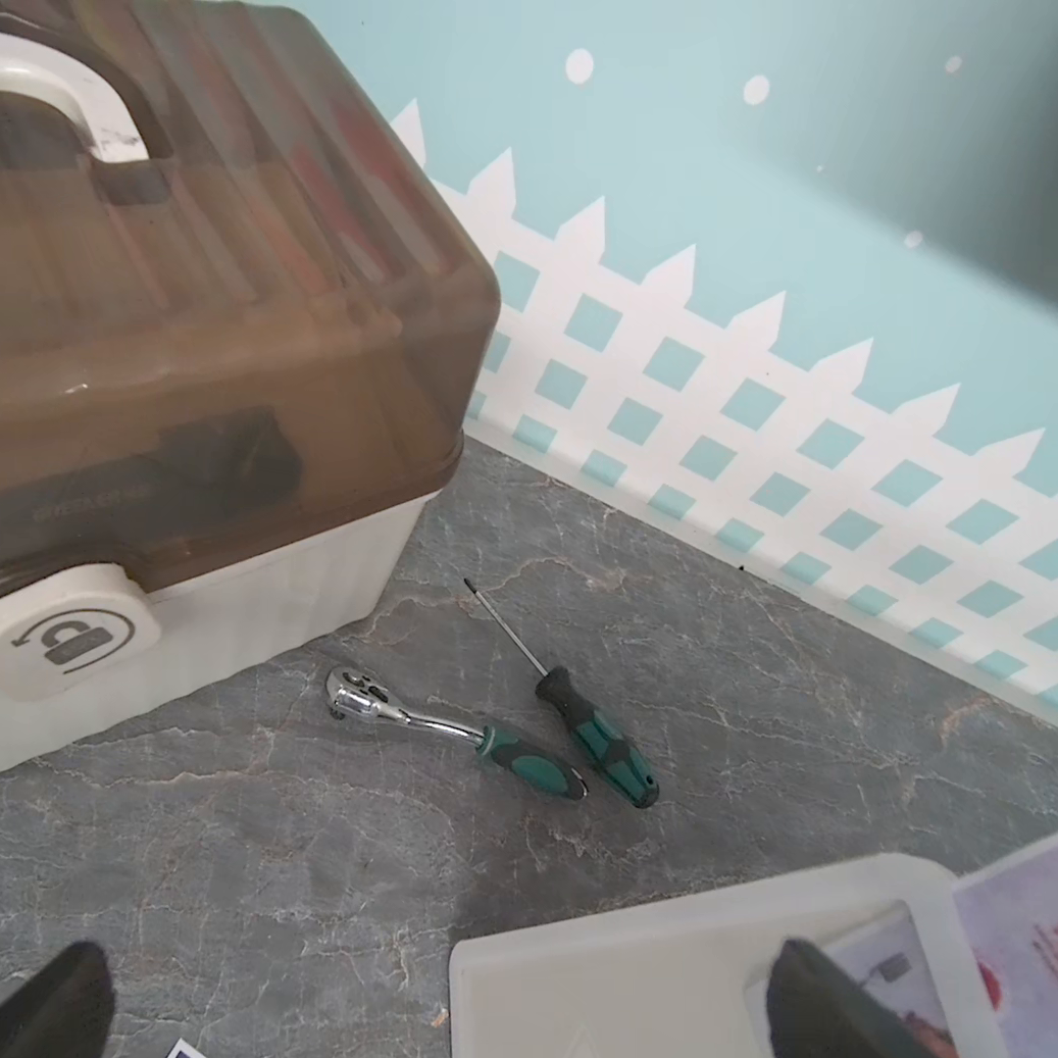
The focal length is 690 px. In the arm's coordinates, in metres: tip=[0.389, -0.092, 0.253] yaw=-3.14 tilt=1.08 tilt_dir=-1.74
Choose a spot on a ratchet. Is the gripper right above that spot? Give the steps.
Ratchet: pixel (440, 725)
Where the gripper would land: (256, 1044)
Gap right in the image ≈ 0.078 m
Gap up in the image ≈ 0.138 m
Image right, in the arm's axes = (cos(yaw), sin(yaw)) = (cos(-3.14), sin(-3.14)) = (-1.000, -0.002)
Image up, in the arm's axes = (-sin(yaw), cos(yaw)) = (0.002, -1.000)
Move = gap right × image right + gap up × image up = 0.078 × (-1.000, -0.002) + 0.138 × (0.002, -1.000) = (-0.078, -0.138) m
New position = tip + move = (0.389, -0.092) + (-0.078, -0.138) = (0.311, -0.230) m
Length of the move = √((-0.078)² + (-0.138)²) = 0.159 m
Lined up (within 0.02 m)? 0.159 ≥ 0.02, so no
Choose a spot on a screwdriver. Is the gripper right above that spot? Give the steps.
Screwdriver: pixel (566, 689)
Where the gripper would land: (256, 1044)
Gap right in the image ≈ 0.152 m
Gap up in the image ≈ 0.165 m
Image right, in the arm's axes = (cos(yaw), sin(yaw)) = (cos(-3.14), sin(-3.14)) = (-1.000, -0.002)
Image up, in the arm's axes = (-sin(yaw), cos(yaw)) = (0.002, -1.000)
Move = gap right × image right + gap up × image up = 0.152 × (-1.000, -0.002) + 0.165 × (0.002, -1.000) = (-0.152, -0.165) m
New position = tip + move = (0.389, -0.092) + (-0.152, -0.165) = (0.237, -0.257) m
Length of the move = √((-0.152)² + (-0.165)²) = 0.224 m
Lined up (within 0.02 m)? 0.224 ≥ 0.02, so no
